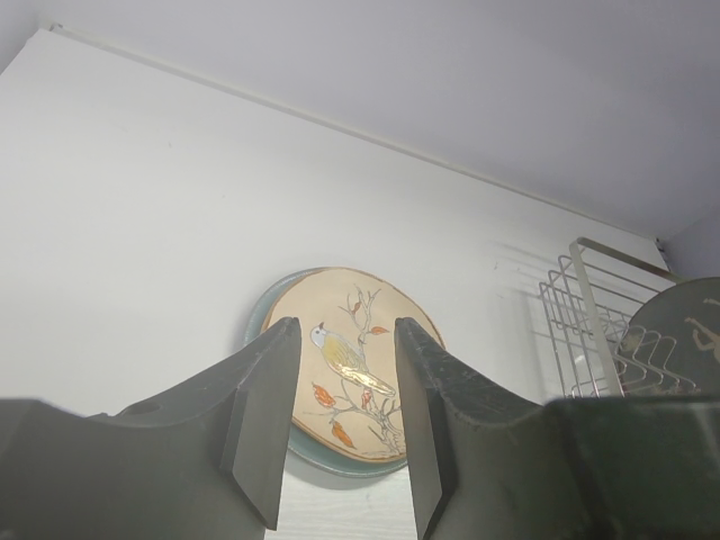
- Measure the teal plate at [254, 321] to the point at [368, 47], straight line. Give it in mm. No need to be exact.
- 417 mm
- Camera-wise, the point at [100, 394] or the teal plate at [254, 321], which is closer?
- the point at [100, 394]
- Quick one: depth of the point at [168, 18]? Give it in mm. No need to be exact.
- It's 563 mm away.
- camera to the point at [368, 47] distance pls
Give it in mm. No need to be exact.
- 601 mm or so.
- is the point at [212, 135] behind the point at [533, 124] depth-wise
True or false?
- False.
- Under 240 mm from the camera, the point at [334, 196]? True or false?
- False.
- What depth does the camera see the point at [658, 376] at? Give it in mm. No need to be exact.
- Looks like 576 mm.
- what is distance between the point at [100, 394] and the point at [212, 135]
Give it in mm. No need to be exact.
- Close to 342 mm.
